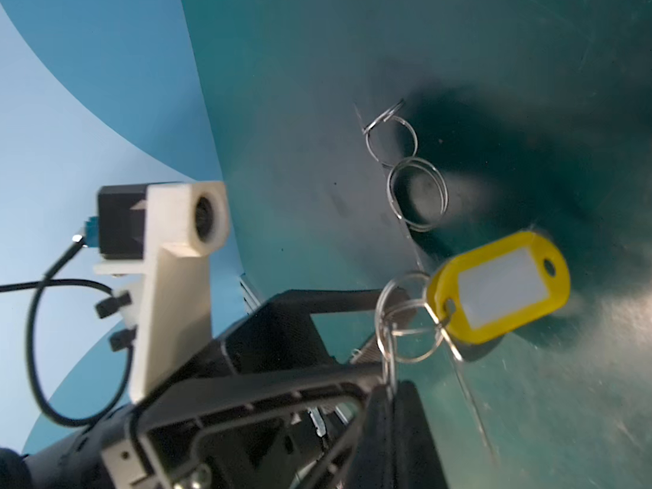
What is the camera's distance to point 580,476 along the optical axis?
0.545 feet

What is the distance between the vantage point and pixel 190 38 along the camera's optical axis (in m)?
0.558

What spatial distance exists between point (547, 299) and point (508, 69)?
0.075m

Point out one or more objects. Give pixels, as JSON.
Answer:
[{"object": "keys", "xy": [401, 323]}]

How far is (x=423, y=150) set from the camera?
0.608 ft

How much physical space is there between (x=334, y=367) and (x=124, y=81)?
57.9 centimetres

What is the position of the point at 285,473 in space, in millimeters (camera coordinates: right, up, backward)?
(-14, -84, -182)

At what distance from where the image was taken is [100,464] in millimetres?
185

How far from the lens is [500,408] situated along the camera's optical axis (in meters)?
0.201

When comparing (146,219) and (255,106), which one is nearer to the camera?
(146,219)

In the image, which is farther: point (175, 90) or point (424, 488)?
point (175, 90)

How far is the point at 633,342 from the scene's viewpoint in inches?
4.83

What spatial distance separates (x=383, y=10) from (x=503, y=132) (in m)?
0.086

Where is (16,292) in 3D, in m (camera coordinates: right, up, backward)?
(-0.403, -0.050, -0.623)

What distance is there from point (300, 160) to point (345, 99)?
0.336 feet

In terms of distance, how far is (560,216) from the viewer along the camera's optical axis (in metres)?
0.130

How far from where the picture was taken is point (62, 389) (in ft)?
2.277

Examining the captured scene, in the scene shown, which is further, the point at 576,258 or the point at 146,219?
the point at 146,219
